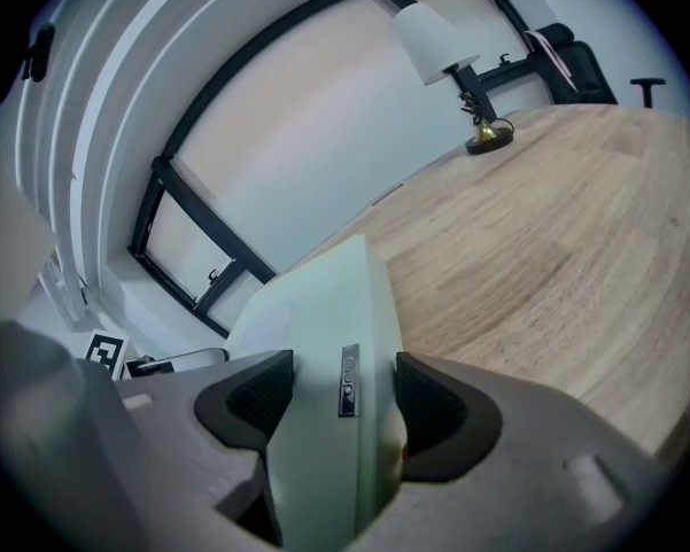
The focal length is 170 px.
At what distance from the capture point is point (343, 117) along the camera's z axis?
633 mm

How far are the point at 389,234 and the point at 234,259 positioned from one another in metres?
1.011

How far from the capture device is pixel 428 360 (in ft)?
0.243

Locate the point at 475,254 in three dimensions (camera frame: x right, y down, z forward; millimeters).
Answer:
(141, -22, 160)

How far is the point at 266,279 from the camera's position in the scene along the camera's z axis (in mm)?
1039

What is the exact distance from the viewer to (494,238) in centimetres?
15.3

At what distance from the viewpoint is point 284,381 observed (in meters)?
0.087

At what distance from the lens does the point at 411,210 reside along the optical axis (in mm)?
329

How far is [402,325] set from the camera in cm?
16.7

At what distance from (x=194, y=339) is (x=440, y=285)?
176.7 centimetres

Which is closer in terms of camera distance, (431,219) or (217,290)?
(431,219)

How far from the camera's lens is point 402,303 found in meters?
0.187

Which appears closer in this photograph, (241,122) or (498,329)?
(498,329)

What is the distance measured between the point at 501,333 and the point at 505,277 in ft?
0.178

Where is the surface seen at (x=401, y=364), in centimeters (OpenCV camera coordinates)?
(2.9, 4.5, 8.1)

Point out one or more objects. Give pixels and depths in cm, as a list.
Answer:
- folder (323, 321): 12.2 cm

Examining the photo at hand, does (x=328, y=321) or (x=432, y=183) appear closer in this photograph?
(x=328, y=321)

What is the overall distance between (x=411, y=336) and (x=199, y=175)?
1256mm
